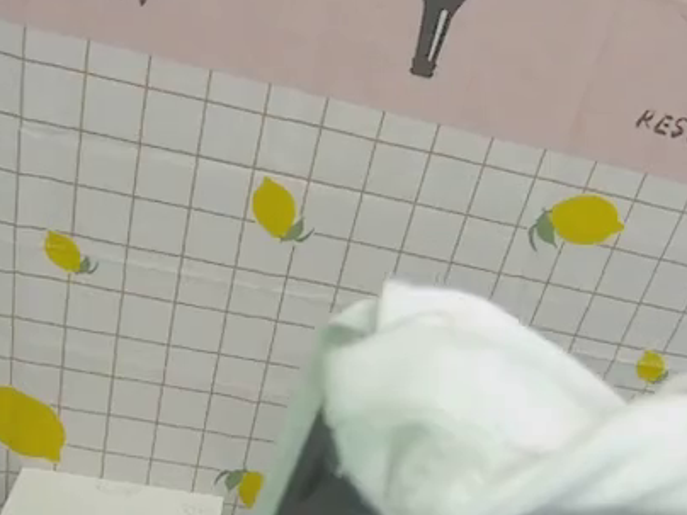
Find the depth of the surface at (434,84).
about 71.3 cm
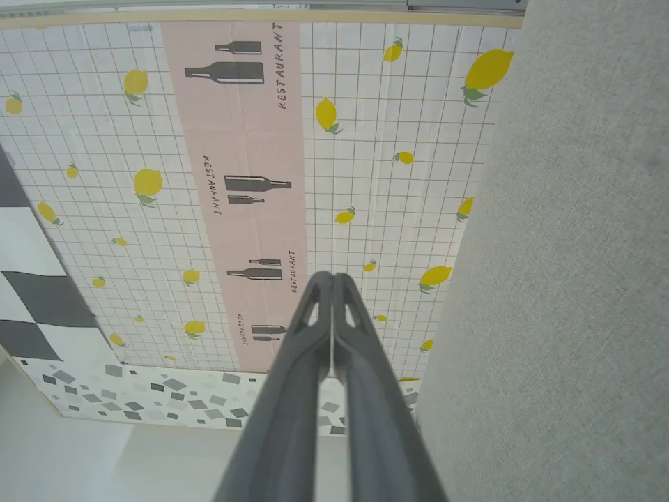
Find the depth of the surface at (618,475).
about 17.7 cm
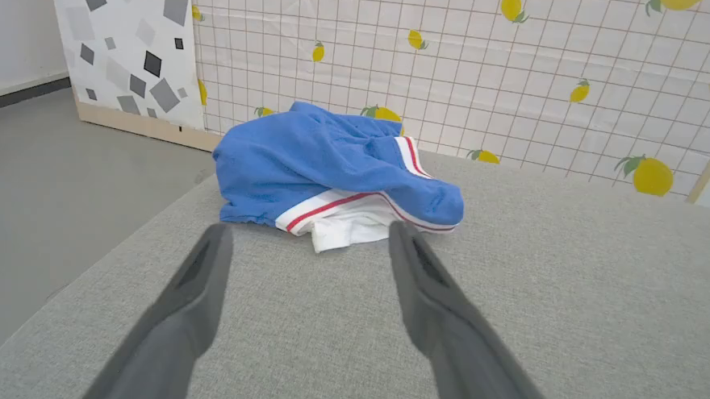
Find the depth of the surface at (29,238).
about 83.2 cm
